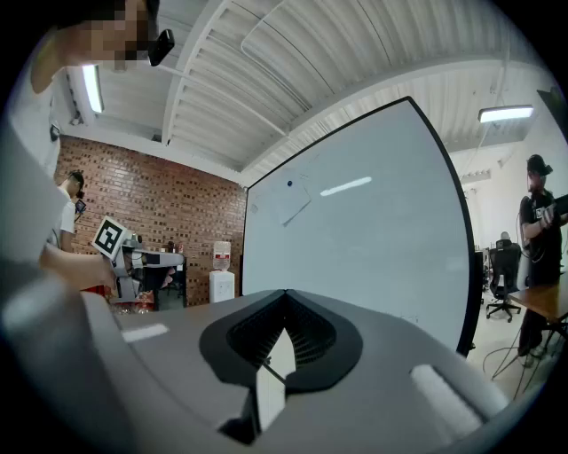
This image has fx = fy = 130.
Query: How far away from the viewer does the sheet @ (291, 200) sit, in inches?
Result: Roughly 25.7 in.
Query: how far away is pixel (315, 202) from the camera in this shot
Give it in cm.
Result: 54.4 cm.
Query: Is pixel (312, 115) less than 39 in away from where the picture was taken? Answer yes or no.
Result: No.
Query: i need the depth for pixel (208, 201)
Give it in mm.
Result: 1947 mm.
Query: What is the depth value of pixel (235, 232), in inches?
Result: About 86.6 in from the camera.
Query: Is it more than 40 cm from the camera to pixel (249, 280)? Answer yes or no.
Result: Yes.
